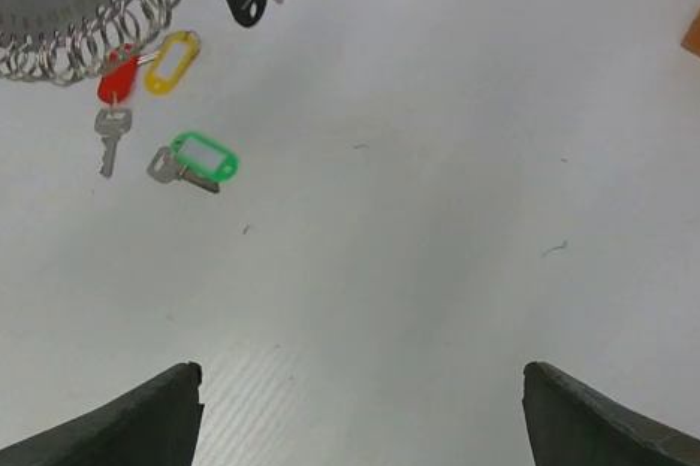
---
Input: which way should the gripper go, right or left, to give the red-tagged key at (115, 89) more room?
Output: right
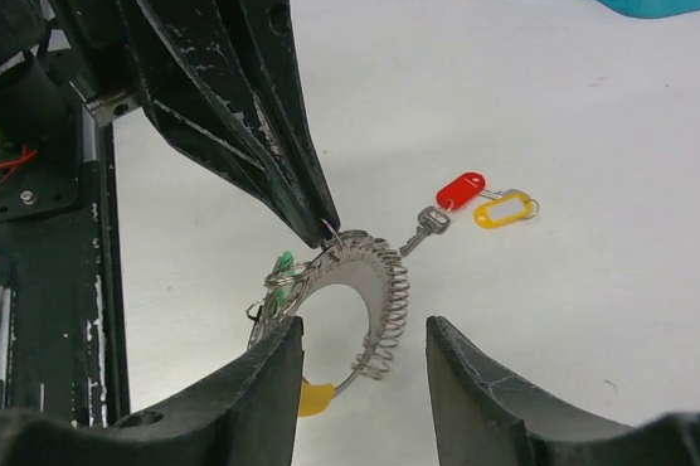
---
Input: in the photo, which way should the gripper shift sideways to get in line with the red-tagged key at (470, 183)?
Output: right
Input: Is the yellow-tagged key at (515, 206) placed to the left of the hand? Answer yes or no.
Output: no
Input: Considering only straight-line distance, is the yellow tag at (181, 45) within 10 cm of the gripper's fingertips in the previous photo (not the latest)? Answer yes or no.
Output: no
